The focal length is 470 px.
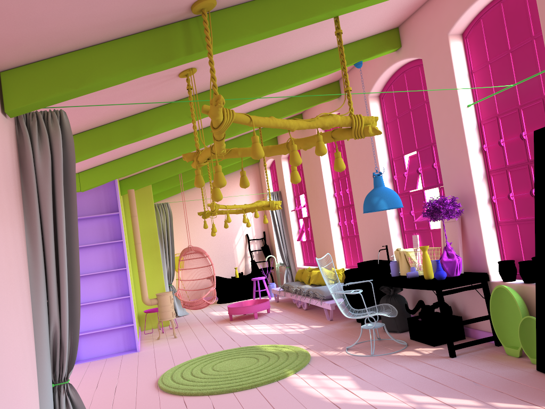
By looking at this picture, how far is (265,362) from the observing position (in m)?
5.81

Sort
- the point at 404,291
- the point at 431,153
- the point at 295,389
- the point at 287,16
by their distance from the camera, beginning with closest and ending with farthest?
the point at 287,16 < the point at 295,389 < the point at 431,153 < the point at 404,291

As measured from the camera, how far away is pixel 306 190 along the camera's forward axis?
34.9 feet

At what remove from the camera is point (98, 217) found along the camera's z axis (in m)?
8.05

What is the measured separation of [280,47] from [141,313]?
22.5 feet

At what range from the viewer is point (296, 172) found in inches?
173

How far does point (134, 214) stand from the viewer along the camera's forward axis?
343 inches

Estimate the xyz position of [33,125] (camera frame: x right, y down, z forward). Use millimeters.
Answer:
(-1790, -633, 3539)

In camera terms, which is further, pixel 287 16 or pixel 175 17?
pixel 287 16

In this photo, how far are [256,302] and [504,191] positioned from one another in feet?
20.0

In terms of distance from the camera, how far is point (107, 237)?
26.5 feet

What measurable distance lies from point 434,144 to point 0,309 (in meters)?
5.41

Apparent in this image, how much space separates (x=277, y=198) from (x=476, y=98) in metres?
7.38

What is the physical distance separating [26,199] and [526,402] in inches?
161

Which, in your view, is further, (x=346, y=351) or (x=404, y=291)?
(x=404, y=291)

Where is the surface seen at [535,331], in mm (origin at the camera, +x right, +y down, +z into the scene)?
(2554, 1179, 4580)

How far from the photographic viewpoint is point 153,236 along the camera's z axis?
401 inches

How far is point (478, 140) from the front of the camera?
547 cm

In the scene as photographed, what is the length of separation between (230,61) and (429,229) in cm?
367

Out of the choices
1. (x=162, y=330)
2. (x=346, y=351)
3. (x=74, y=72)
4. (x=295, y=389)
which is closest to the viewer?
(x=74, y=72)

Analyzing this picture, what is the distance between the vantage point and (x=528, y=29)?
467 cm

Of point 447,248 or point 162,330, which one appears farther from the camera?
point 162,330

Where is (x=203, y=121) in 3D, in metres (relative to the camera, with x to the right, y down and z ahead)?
(-1.05, -1.34, 7.16)
